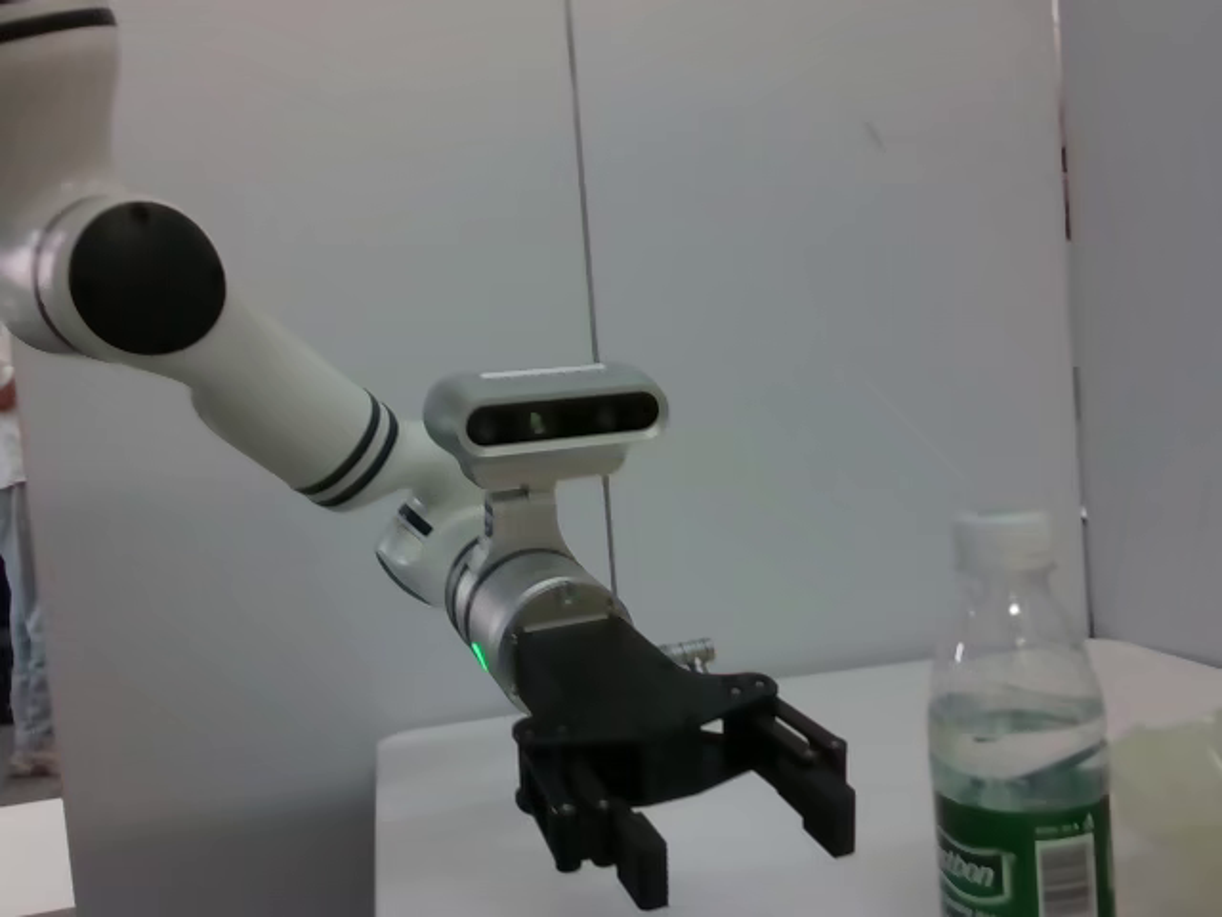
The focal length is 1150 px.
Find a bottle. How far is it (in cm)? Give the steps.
Pixel: (1012, 765)
Opposite edges: (929, 721), (1104, 712)
Size in pixels = √((1104 − 929)² + (721 − 712)²) = 175 px
True size ≈ 5.8 cm
Depth = focal length × true size ÷ size in pixels = 1150 × 5.8 ÷ 175 = 38.1 cm
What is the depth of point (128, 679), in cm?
80.4
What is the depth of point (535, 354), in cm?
85.8
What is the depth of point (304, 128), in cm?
80.9
